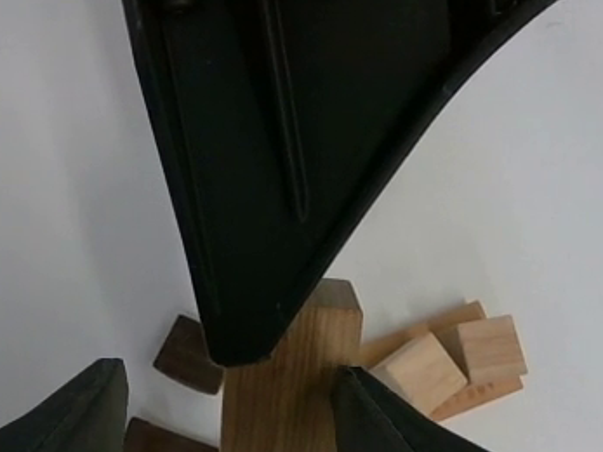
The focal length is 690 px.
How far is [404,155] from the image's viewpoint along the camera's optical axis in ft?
0.436

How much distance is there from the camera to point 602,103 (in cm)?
45.1

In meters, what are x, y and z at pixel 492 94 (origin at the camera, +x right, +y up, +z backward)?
(0.115, 0.079, -0.435)

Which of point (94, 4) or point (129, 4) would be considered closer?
point (129, 4)

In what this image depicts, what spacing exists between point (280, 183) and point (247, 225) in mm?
10

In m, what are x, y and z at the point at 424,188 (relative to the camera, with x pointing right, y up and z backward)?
(0.070, 0.021, -0.403)

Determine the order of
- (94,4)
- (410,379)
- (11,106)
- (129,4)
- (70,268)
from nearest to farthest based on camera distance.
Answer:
(129,4)
(410,379)
(70,268)
(11,106)
(94,4)

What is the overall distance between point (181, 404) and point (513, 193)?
0.227 metres

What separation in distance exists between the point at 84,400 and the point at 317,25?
0.079m

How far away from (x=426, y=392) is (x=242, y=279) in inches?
8.03

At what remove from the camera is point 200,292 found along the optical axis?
0.455 ft

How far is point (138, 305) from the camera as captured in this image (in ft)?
1.129

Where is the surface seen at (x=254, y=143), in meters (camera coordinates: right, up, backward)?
(-0.009, 0.015, -0.131)

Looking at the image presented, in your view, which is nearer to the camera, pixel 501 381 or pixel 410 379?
pixel 410 379

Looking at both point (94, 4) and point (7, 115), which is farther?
point (94, 4)

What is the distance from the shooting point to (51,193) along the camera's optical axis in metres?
0.353

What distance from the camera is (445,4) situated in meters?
0.129

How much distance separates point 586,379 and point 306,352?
28.6 centimetres

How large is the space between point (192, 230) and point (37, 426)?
0.160ft

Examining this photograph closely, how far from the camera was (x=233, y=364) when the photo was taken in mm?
143

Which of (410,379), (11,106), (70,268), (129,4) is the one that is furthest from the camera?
(11,106)

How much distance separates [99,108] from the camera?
37.6 centimetres

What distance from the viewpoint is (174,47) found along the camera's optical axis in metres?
0.125
